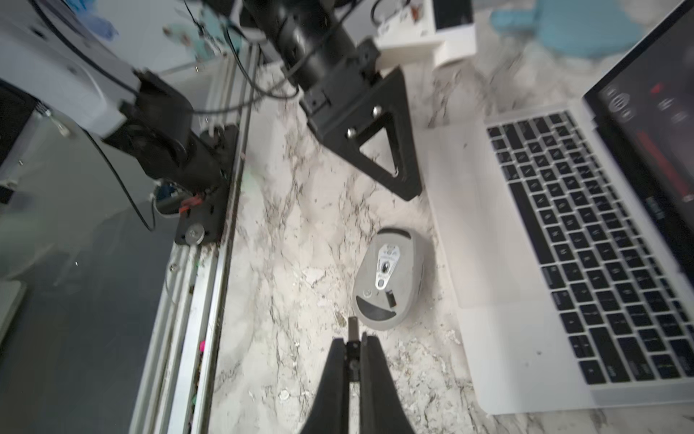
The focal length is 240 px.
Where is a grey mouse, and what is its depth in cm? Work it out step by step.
Location: (390, 278)
Edge pixels: (358, 270), (420, 287)
Size in pixels = √((420 − 358)² + (287 − 270)²) = 64 px
True size ≈ 6.6 cm
Depth = focal length × true size ÷ size in pixels = 240 × 6.6 ÷ 64 = 24.8 cm
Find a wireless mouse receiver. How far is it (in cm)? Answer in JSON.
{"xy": [353, 326], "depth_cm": 10.6}
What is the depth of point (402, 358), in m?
0.25
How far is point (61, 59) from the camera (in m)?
0.20
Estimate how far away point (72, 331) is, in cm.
34.0
